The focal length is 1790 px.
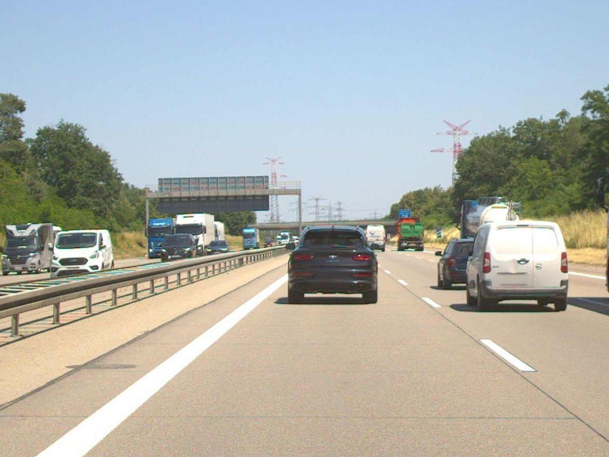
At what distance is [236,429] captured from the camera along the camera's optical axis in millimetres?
14067

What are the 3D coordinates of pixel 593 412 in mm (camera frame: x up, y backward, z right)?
(-1596, -15569, 2524)

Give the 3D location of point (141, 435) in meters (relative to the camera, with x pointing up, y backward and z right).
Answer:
(-1.56, -13.54, -1.23)

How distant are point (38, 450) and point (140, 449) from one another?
713 millimetres

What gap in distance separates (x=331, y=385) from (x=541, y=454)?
586 cm

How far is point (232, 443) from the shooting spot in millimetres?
13031

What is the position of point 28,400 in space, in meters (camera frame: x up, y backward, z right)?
(-1.57, -16.42, -2.53)

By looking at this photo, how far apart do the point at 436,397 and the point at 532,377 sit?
2.73 metres

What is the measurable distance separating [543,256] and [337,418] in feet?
64.1

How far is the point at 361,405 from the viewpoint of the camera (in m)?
16.0

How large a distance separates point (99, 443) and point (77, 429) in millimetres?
960

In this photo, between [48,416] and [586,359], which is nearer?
[48,416]

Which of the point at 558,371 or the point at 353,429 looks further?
the point at 558,371

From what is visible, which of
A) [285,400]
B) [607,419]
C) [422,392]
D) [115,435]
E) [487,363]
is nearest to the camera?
[115,435]

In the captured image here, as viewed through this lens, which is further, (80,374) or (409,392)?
(80,374)

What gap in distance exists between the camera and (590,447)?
1295cm

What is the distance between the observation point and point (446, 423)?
47.9 feet

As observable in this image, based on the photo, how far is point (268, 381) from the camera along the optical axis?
18.7 metres

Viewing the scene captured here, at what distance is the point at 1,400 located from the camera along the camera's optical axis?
16416 mm

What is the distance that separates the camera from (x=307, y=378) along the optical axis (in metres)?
18.9

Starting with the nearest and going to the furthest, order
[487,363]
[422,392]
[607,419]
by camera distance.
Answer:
1. [607,419]
2. [422,392]
3. [487,363]

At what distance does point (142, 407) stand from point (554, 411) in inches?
142

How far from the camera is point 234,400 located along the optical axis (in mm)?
16467
